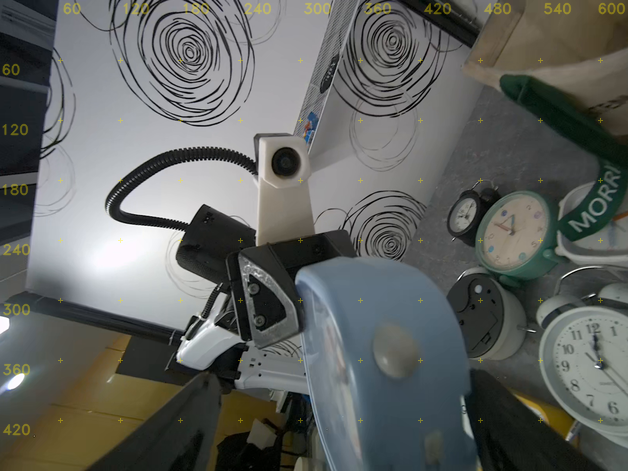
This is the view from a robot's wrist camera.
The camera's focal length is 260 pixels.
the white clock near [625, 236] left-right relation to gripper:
right
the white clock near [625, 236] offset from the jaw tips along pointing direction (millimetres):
179
